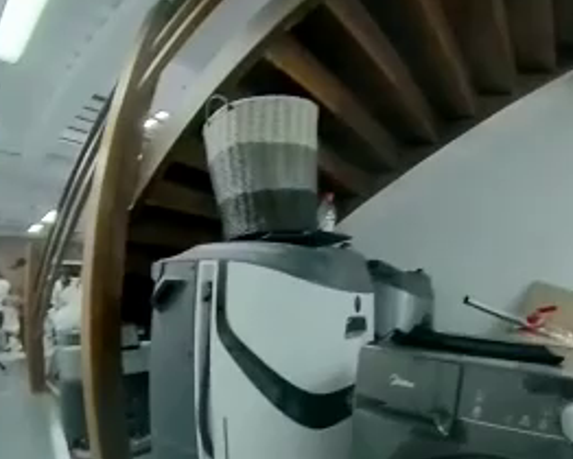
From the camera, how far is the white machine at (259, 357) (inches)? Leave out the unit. 32.5
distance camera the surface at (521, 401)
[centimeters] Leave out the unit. 34.2
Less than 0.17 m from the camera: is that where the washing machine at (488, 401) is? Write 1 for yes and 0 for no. 0
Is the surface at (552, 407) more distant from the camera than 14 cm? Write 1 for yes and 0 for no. 1
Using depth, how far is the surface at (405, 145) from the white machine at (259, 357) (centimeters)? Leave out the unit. 168.2
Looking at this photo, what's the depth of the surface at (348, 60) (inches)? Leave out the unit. 56.4
